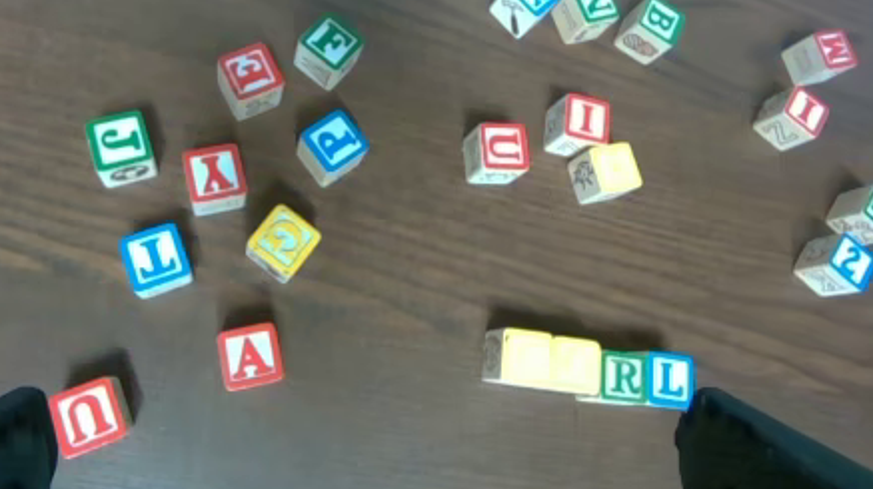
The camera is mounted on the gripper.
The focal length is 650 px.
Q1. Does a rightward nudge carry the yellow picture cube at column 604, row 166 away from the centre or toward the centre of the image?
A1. away from the centre

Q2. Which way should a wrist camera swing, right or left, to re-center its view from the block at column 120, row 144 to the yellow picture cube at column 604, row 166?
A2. right

